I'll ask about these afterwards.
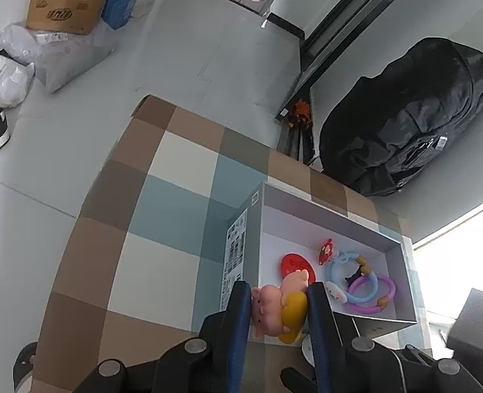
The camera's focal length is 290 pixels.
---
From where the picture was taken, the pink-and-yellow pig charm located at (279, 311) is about 10.9 cm away.
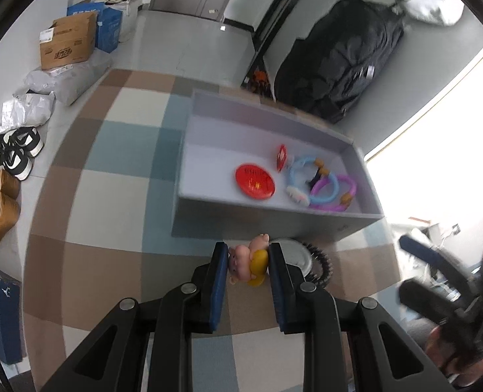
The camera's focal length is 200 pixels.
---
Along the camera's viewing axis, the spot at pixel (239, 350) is 12.0 cm out.
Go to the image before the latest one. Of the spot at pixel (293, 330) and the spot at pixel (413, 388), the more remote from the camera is the spot at pixel (293, 330).
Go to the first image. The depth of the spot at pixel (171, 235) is 23.0 cm.
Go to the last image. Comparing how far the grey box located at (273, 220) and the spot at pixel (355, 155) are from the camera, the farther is the spot at pixel (355, 155).
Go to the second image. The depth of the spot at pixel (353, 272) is 19.5 cm.
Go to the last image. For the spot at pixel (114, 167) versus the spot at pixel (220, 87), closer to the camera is the spot at pixel (114, 167).
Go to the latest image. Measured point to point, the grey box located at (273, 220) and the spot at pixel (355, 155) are 14.2 cm apart.
